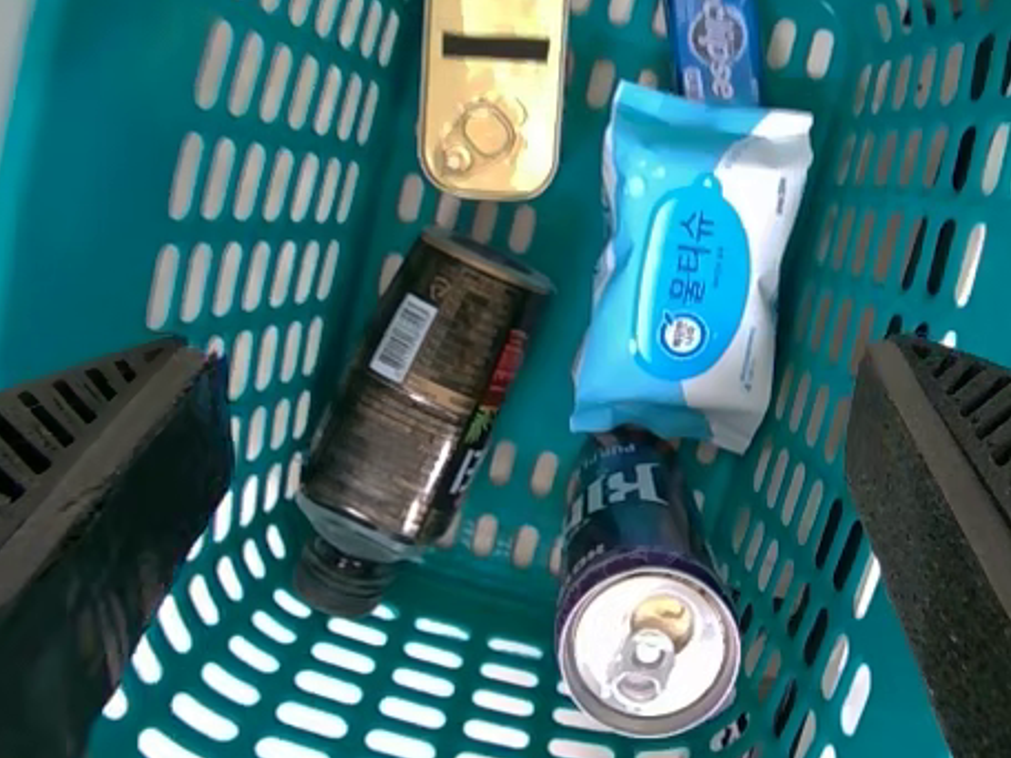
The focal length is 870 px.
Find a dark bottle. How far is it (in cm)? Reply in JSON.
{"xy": [411, 400], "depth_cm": 33.5}
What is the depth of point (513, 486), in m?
0.41
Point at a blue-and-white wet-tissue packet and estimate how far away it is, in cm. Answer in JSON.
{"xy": [692, 278], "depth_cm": 34.1}
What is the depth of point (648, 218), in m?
0.34
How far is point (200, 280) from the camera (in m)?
0.27
